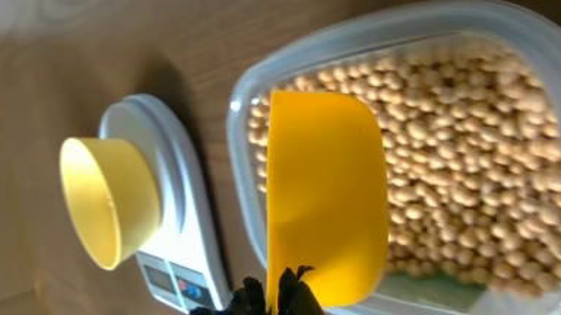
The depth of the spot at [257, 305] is 9cm.
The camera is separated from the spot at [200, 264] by 41cm.
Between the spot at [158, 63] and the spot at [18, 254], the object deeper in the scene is the spot at [18, 254].
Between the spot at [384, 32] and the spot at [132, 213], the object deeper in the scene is the spot at [132, 213].
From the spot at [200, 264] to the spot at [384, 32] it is 30cm.
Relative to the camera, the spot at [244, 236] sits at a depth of 39cm.
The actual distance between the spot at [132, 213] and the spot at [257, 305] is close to 31cm.
